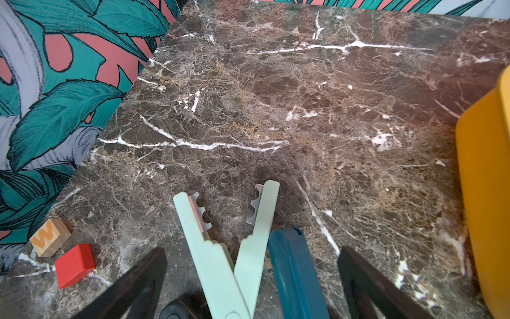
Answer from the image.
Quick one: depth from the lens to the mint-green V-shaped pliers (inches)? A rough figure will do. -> around 6 inches
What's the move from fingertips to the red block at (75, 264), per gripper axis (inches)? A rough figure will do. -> left: 8 inches; down: 4 inches; forward: 2 inches
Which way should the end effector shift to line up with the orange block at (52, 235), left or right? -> left
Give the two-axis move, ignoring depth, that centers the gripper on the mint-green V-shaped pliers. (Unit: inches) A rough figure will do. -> left: 1 inch; down: 3 inches
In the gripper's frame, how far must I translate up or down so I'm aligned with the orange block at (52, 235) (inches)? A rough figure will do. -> down: 4 inches
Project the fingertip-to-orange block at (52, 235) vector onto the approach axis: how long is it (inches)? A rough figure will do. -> around 3 inches
